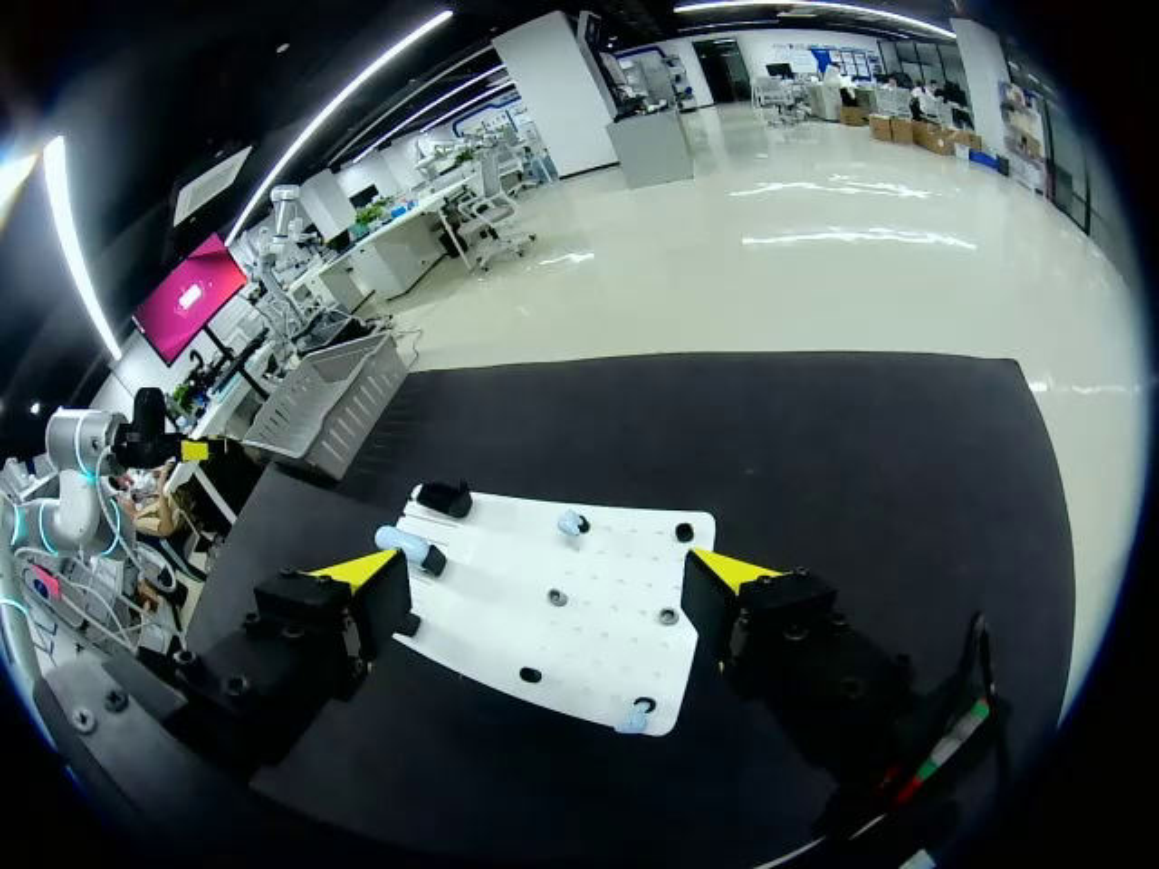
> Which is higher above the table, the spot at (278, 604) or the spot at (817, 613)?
spot at (278, 604)
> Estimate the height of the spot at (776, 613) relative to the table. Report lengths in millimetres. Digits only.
181
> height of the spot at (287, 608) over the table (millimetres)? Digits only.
216
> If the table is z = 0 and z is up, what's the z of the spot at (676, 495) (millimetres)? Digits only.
0
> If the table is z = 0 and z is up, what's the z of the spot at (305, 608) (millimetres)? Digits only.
215
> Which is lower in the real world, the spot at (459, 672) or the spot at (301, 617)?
spot at (459, 672)
